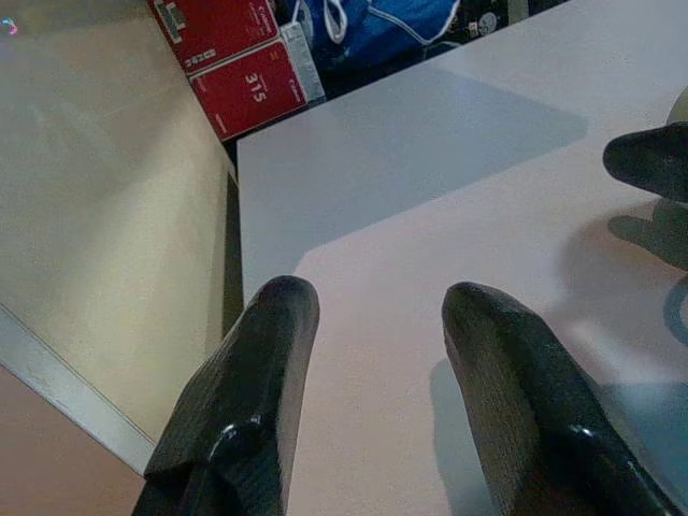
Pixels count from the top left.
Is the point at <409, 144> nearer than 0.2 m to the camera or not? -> No.
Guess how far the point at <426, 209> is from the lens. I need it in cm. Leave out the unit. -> 33.1
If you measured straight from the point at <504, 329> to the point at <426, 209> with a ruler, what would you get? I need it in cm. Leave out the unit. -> 26.5
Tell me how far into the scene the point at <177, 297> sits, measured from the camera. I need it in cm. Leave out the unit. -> 30.8
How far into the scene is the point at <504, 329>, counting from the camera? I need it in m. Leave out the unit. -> 0.073
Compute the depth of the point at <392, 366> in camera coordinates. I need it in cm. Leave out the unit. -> 22.6
